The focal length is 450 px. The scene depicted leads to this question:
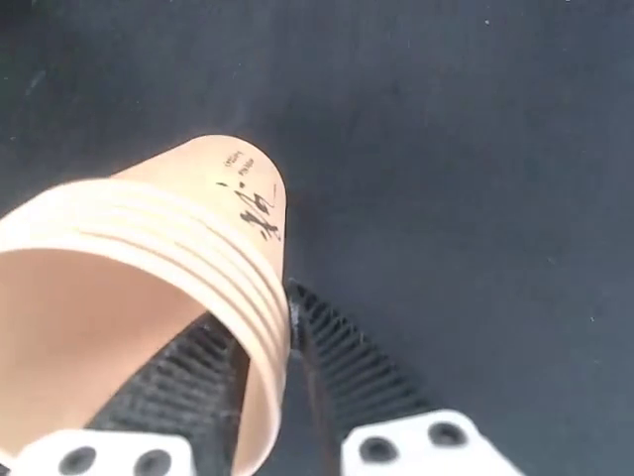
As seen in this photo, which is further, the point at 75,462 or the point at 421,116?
the point at 421,116

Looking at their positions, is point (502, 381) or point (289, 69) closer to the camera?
point (289, 69)

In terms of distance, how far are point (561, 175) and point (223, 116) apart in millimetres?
194

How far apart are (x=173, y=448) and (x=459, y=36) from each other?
229mm

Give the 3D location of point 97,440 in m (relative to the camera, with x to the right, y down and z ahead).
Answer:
(-0.036, 0.035, 0.075)

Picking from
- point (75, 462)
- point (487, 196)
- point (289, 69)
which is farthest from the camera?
point (487, 196)

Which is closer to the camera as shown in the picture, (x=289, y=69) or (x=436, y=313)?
(x=289, y=69)

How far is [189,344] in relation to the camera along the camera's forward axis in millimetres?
102

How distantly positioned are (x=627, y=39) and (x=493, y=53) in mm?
86

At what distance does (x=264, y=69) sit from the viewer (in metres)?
0.212

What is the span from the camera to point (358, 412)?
0.087 meters

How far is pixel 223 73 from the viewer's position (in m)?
0.209

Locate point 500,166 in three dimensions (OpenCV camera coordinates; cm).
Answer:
(10.6, -3.7, 25.2)

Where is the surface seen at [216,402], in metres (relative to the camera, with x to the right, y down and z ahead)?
(-0.019, 0.033, 0.089)

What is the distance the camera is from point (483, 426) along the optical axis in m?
0.288

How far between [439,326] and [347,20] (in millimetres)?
175

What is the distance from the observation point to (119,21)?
0.195m

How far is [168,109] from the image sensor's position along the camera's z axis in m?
0.207

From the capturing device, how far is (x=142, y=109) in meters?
0.205

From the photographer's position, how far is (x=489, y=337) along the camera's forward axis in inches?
10.83

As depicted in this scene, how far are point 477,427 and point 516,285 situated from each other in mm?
96

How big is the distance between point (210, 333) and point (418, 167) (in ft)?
0.554

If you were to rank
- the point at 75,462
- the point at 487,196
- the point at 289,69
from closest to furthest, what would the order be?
the point at 75,462 → the point at 289,69 → the point at 487,196
